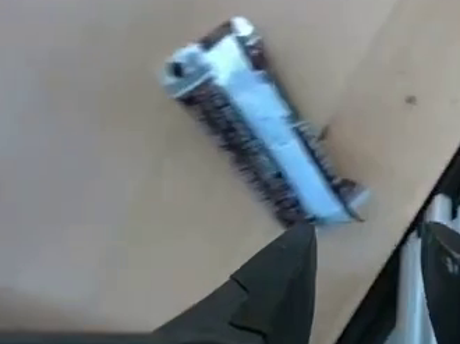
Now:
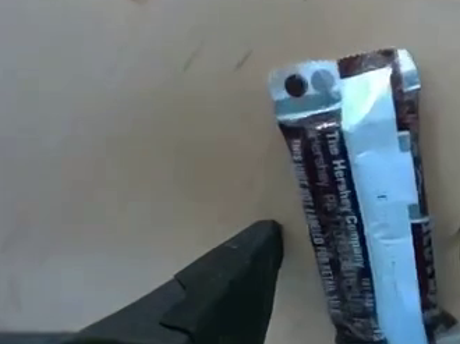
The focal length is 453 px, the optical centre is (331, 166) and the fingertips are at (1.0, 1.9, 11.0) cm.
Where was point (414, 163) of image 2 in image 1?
[276, 87]
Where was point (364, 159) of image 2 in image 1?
[241, 99]
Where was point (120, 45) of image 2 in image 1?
[36, 21]
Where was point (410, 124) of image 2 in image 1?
[262, 64]
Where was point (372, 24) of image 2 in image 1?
out of view
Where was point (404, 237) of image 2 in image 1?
[292, 140]
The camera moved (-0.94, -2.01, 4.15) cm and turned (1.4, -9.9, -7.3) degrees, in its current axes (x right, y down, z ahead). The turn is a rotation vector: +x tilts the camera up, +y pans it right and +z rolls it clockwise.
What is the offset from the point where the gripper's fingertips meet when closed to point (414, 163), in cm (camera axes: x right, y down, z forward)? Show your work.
In image 1: (276, 87)
Lens distortion: small
Corrected for the turn = (276, 87) rotated by (-1.4, 9.9, 7.3) degrees = (364, 97)
Shift in y = 97 - 163 = -66 px
Pixels from centre = 97 - 166 = -69 px
Depth = (focal length * move down - pixels from centre * move ahead) / shift = (453 * (-2.01) - (-69) * 4.15) / (-66) = (-910.53 - (-286.35)) / (-66) = -624.18 / (-66) = 9.5 cm
Right of the camera = (x - centre x) * depth / focal length = (414 - 331) * 9.5 / 453 = 1.7 cm
Down from the camera = (y - centre y) * depth / focal length = (163 - 166) * 9.5 / 453 = -0.1 cm
From the fingertips = (right, down, depth) - fingertips = (1.7, -0.1, 9.5) - (1.0, 1.9, 11.0) = (0.7, -2.0, -1.5) cm
If I closed now, would that point be between the fingertips? no
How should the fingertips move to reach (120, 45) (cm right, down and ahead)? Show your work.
In image 1: (36, 21)
Lens distortion: small
Corrected for the turn = (36, 21) rotated by (-1.4, 9.9, 7.3) degrees = (156, 17)
Shift in x = 156 - 120 = 36 px
Pixels from centre = 156 - 331 = -175 px
Depth = (focal length * move right - pixels from centre * move ahead) / shift = (453 * (-0.94) - (-175) * 4.15) / 36 = (-425.82 - (-726.25)) / 36 = 300.43 / 36 = 8.3 cm
Right of the camera = (x - centre x) * depth / focal length = (120 - 331) * 8.3 / 453 = -3.9 cm
Down from the camera = (y - centre y) * depth / focal length = (45 - 166) * 8.3 / 453 = -2.2 cm
From the fingertips = (right, down, depth) - fingertips = (-3.9, -2.2, 8.3) - (1.0, 1.9, 11.0) = (-4.9, -4.1, -2.7) cm
If I closed now, would that point be between the fingertips? no
